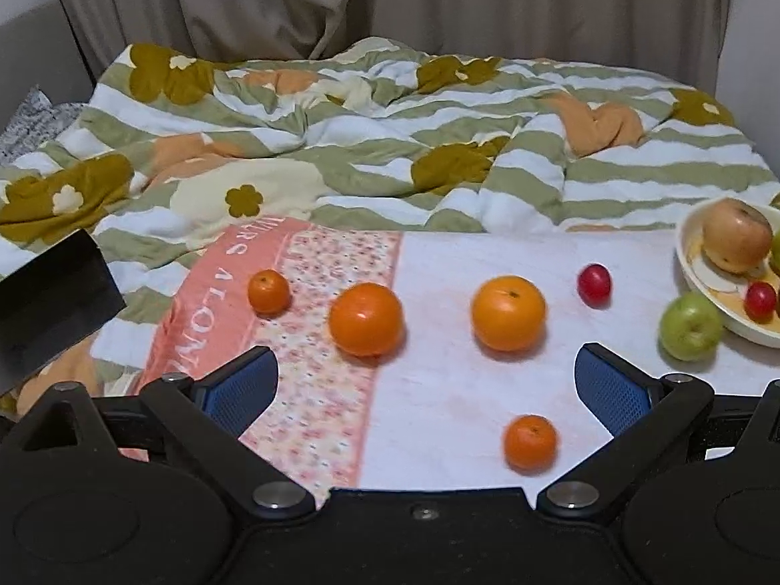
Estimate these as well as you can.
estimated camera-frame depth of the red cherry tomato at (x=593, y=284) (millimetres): 401
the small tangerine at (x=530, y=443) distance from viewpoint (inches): 11.3
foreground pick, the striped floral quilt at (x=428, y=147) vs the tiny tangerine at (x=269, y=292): tiny tangerine
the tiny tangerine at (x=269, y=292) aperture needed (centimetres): 3.8
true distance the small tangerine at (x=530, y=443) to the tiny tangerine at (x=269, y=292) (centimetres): 24.2
